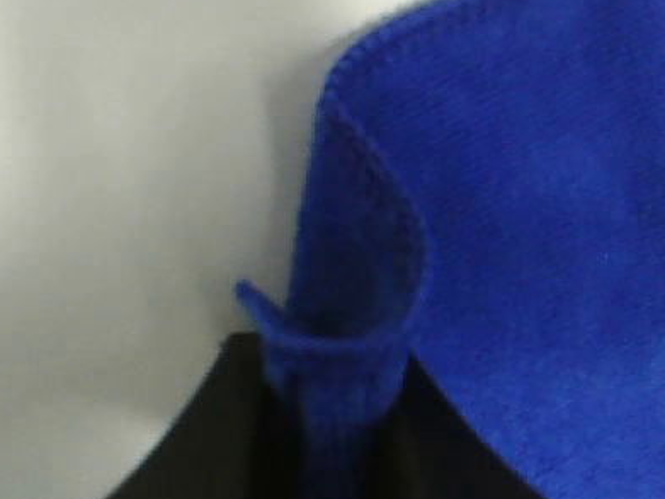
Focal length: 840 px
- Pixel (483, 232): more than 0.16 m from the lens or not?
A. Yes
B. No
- B
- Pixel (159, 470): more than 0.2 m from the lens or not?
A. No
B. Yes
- A
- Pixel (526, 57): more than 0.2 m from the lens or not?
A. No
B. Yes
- A
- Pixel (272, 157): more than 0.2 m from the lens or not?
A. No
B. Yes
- A
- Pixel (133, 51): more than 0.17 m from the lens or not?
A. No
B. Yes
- A
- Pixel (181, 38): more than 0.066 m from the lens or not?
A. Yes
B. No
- A
